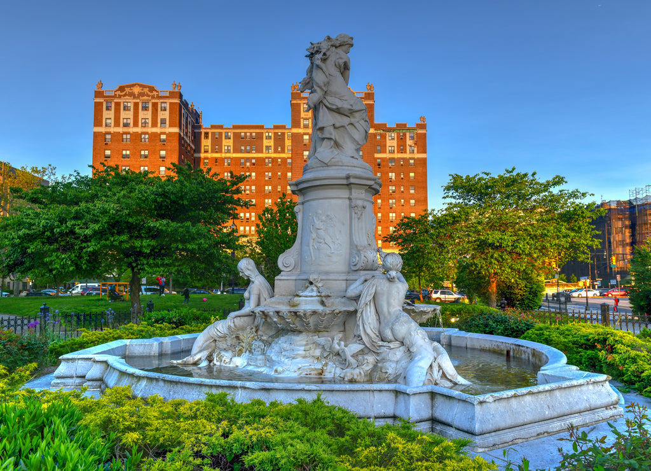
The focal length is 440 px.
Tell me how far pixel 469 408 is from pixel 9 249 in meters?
19.8

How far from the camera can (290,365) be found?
24.5 ft

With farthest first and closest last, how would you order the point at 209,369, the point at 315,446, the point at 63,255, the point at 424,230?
the point at 424,230, the point at 63,255, the point at 209,369, the point at 315,446

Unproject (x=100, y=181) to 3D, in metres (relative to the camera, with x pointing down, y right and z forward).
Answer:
(-2.58, -10.78, 20.89)

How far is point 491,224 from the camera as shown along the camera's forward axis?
2489 centimetres

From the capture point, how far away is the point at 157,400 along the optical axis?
4625 mm

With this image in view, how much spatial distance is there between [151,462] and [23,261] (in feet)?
59.9

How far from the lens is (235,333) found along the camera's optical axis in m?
8.32

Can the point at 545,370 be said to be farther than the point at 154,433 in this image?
Yes

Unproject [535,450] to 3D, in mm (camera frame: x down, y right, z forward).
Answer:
(2267, 2214, 4590)

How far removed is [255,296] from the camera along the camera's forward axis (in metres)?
8.48

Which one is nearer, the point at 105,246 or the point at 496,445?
the point at 496,445

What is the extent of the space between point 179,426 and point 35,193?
19.0 meters

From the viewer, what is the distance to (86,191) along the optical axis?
64.1 ft

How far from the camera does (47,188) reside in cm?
1938

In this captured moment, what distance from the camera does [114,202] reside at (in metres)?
17.7

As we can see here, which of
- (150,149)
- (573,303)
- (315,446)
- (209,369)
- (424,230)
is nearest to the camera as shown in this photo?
(315,446)

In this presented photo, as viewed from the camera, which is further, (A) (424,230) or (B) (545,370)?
(A) (424,230)

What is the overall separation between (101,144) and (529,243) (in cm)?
7426

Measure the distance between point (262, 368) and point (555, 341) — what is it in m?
6.71

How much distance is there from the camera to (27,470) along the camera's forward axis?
264cm

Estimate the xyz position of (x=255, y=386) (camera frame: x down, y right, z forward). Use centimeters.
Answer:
(187, -87, 543)

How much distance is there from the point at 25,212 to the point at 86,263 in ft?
10.3
